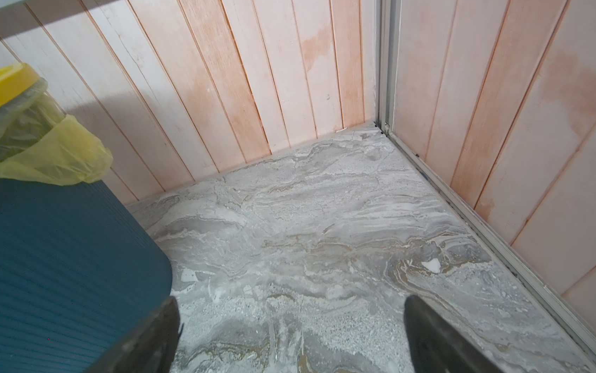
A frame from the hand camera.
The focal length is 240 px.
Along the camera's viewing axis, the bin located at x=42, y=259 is 0.206 meters out.
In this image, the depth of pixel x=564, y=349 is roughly 0.243 meters.
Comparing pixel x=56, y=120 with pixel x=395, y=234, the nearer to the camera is pixel x=56, y=120.
